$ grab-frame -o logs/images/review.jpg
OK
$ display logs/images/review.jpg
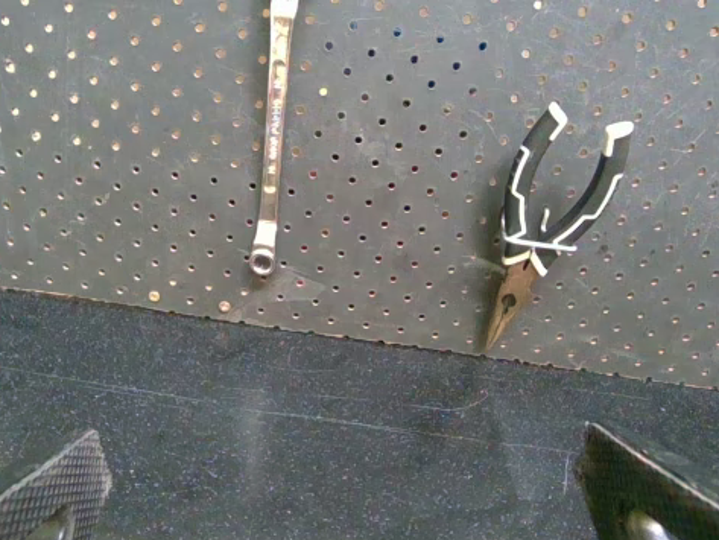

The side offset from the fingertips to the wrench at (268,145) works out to 0.06 meters left.
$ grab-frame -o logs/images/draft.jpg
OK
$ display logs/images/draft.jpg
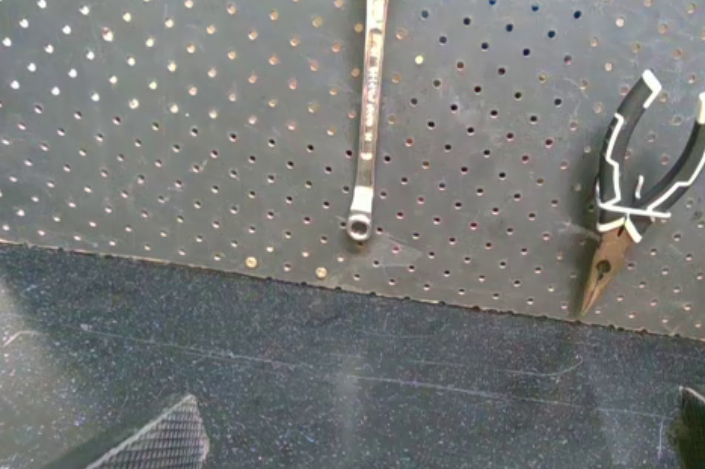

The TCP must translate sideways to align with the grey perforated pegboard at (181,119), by 0.18 meters left.
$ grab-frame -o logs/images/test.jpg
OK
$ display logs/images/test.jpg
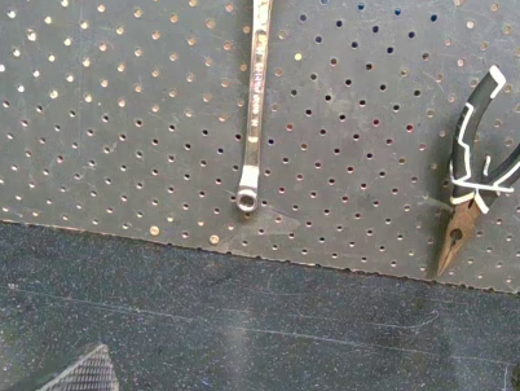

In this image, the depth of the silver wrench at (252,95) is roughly 0.31 meters.
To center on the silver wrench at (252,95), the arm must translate left.
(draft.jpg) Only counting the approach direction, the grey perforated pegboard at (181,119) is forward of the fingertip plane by 0.25 meters.
